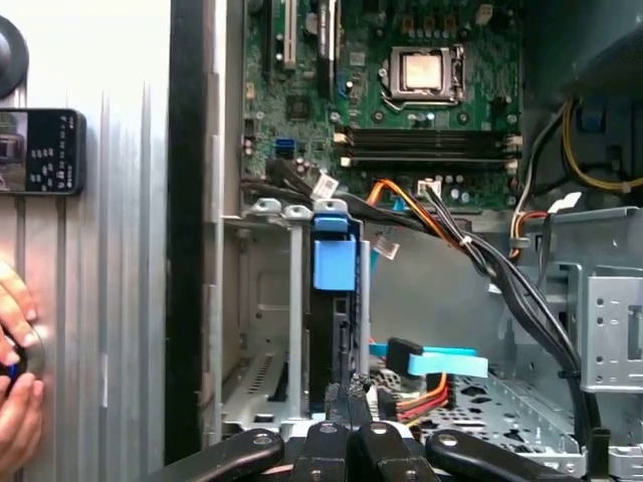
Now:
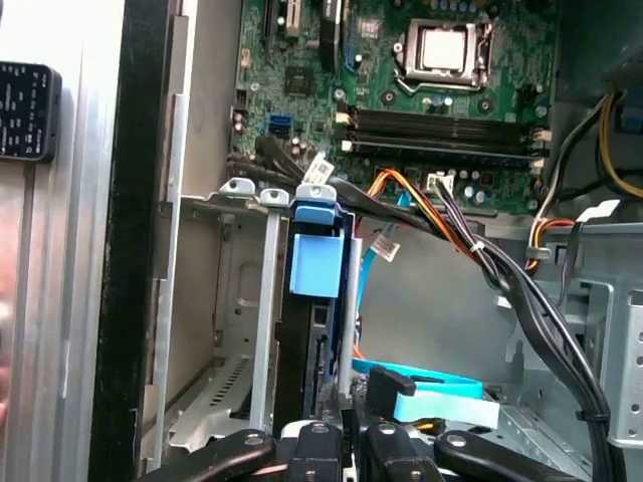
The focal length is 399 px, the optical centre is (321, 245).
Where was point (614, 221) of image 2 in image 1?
[581, 210]
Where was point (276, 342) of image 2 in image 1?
[306, 331]
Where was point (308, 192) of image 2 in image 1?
[324, 206]
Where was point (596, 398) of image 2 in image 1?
[572, 358]
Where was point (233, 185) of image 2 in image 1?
[262, 204]
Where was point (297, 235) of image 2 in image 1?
[317, 242]
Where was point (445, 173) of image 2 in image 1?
[433, 179]
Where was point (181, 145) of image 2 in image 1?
[219, 176]
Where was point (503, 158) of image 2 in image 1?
[482, 162]
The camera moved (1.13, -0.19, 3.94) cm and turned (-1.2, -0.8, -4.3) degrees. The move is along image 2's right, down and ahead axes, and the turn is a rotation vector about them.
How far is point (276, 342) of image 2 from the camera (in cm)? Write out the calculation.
Match in image 1: (306, 331)
Lens distortion: small
With the camera's turn undone = (306, 331) rotated by (1.2, 0.8, 4.3) degrees = (306, 321)
Disparity in x = 306 - 276 = 30 px
Pixels from centre = 306 - 321 = -15 px
Depth = (focal length * move right - pixels from centre * move ahead) / disparity = (399 * 1.13 - (-15) * 3.94) / 30 = (450.87 - (-59.1)) / 30 = 509.97 / 30 = 17.0 cm
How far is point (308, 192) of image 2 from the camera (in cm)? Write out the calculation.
Match in image 1: (324, 206)
Lens distortion: small
With the camera's turn undone = (324, 206) rotated by (1.2, 0.8, 4.3) degrees = (333, 198)
Disparity in x = 333 - 308 = 25 px
Pixels from centre = 333 - 321 = 12 px
Depth = (focal length * move right - pixels from centre * move ahead) / disparity = (399 * 1.13 - 12 * 3.94) / 25 = (450.87 - 47.28) / 25 = 403.59 / 25 = 16.1 cm
